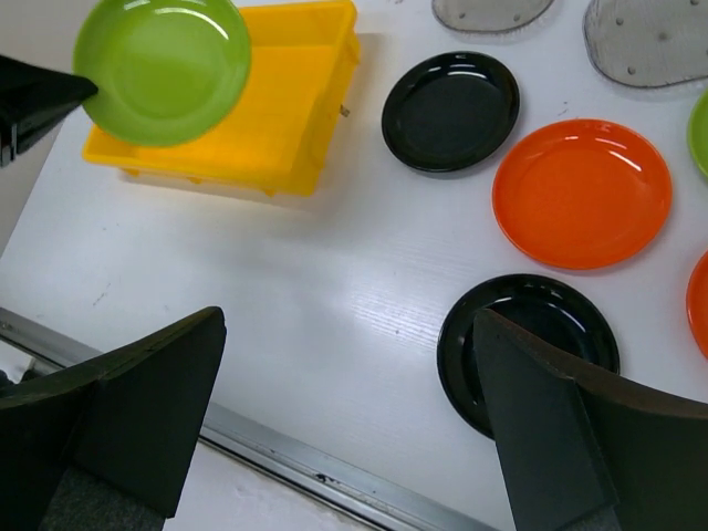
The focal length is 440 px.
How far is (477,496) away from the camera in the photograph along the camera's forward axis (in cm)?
37.5

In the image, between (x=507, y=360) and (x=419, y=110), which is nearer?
(x=507, y=360)

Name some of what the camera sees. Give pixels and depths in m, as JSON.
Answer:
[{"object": "tabletop", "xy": [332, 288], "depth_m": 0.480}, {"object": "black plate", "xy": [559, 316], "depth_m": 0.386}]

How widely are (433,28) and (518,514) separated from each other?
553 millimetres

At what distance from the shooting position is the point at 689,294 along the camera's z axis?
0.35 m

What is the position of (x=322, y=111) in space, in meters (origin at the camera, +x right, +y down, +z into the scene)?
(-0.047, -0.171, 0.489)

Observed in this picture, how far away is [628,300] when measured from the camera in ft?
1.23

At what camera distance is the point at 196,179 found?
56.0 centimetres

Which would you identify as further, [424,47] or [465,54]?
[424,47]

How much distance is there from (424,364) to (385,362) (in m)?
0.04

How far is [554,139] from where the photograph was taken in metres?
0.43

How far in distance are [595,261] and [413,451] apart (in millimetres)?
241

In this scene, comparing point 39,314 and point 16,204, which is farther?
point 16,204

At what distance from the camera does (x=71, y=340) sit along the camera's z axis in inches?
23.68

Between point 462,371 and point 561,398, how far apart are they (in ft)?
1.08

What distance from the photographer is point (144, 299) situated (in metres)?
0.57

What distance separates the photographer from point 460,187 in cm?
46.1

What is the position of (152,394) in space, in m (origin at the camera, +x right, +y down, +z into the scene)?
(-0.049, 0.030, 0.100)
